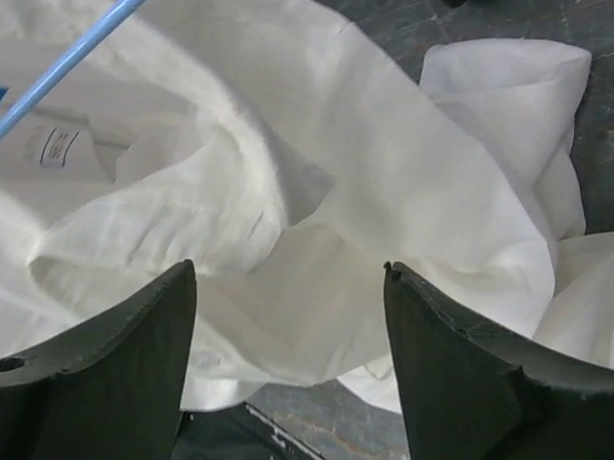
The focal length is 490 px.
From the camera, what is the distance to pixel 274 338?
8.65 inches

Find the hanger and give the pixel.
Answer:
(83, 41)

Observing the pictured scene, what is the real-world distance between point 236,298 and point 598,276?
16.4 cm

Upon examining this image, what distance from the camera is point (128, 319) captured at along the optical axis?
9.8 cm

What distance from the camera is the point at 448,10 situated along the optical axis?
357mm

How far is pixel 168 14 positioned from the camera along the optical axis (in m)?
0.176

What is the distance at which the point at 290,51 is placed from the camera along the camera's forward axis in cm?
20.0

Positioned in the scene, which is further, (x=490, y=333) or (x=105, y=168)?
(x=105, y=168)

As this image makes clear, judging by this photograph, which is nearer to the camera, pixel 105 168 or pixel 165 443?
pixel 165 443

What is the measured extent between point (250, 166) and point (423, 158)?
0.286ft

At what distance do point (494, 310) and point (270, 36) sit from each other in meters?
0.147

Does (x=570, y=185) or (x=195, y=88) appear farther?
(x=570, y=185)

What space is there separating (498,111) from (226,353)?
0.636ft

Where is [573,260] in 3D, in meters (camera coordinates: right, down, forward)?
(0.130, 0.015, 0.240)

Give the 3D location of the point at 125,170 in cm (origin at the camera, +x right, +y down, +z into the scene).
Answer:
(-7.0, -2.3, 18.5)

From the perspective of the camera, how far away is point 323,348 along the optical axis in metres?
0.233

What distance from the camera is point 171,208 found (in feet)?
0.520

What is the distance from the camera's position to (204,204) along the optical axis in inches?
6.31
